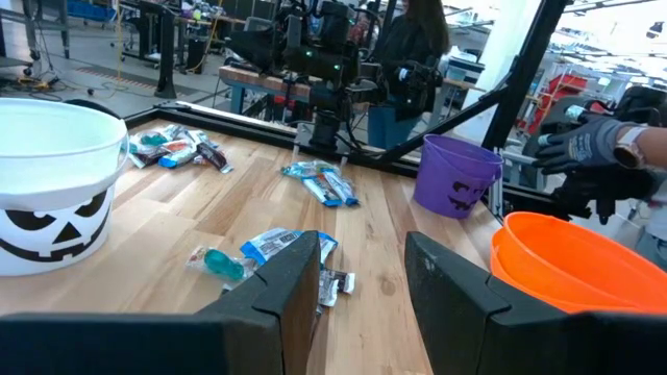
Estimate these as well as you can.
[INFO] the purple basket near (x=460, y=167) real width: 13 cm
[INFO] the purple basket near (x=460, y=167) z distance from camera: 58 cm
